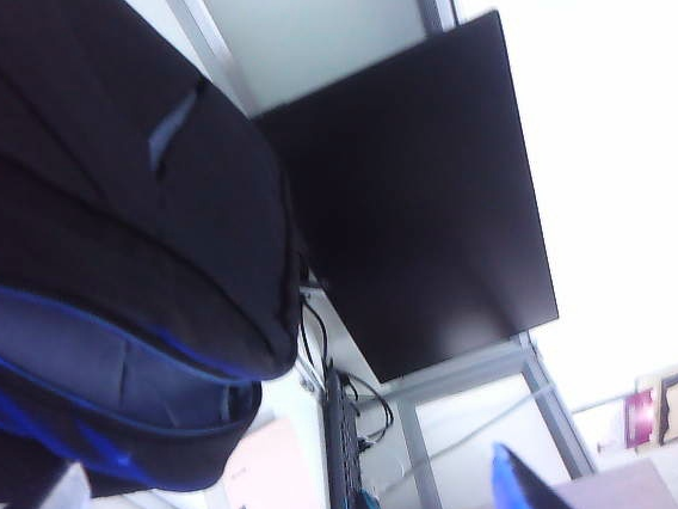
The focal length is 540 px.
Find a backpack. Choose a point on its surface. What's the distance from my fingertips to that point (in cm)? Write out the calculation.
Where the fingertips would meet: at (285, 466), depth ≈ 9.5 cm
Backpack: at (102, 234), depth ≈ 23.9 cm
Forward = object depth − fingertip depth = 23.9 − 9.5 = 14.4 cm
Right of the fingertips ≈ -9.5 cm
Down from the fingertips ≈ -4.4 cm
Straight-line distance = √(forward² + right² + down²) = √(14.4² + (-9.5)² + (-4.4)²) = 17.8 cm
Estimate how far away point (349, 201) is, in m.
0.687
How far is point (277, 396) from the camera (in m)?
0.678
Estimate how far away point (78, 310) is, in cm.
21.6
